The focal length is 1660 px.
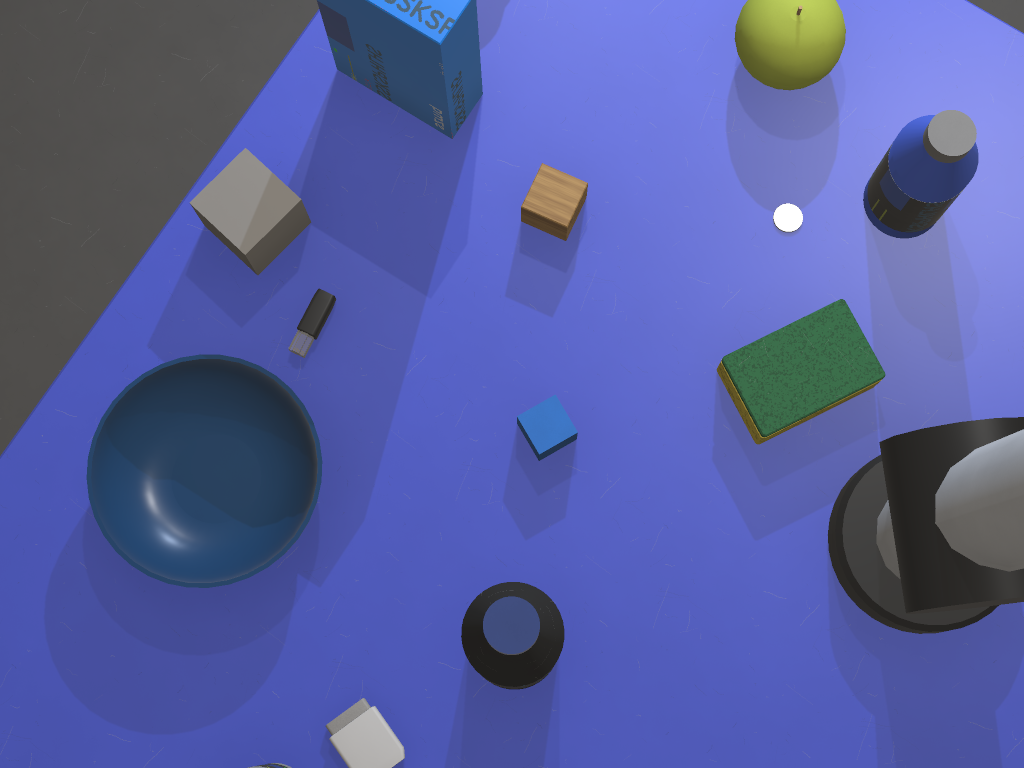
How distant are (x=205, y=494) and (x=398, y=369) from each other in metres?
0.155

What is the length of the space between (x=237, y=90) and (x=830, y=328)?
124.4 cm

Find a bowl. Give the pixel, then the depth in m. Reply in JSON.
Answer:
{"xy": [204, 471], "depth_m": 1.115}

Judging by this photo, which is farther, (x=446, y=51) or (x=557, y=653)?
(x=446, y=51)

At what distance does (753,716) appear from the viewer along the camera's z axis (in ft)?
3.556

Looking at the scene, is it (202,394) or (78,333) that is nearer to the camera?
(202,394)

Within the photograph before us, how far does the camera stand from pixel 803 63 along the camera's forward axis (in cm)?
111.2

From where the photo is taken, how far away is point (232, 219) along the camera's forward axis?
43.24 inches

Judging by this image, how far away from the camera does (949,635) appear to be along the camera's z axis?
1093mm

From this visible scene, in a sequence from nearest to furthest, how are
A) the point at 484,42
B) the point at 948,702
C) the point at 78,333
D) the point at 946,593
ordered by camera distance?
the point at 946,593 < the point at 948,702 < the point at 484,42 < the point at 78,333

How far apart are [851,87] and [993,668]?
0.412 m

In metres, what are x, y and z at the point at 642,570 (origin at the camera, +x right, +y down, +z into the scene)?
(0.087, 0.124, 1.103)

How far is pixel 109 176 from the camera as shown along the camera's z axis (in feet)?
6.982

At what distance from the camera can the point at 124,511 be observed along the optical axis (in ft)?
3.590

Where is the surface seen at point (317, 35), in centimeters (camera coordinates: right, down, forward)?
(-13.9, -24.8, 117.9)

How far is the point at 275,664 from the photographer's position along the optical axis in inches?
43.04

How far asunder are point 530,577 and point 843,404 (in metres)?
0.243

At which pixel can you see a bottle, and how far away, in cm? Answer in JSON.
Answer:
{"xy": [922, 174], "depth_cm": 104.3}

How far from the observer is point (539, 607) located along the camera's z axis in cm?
93.5
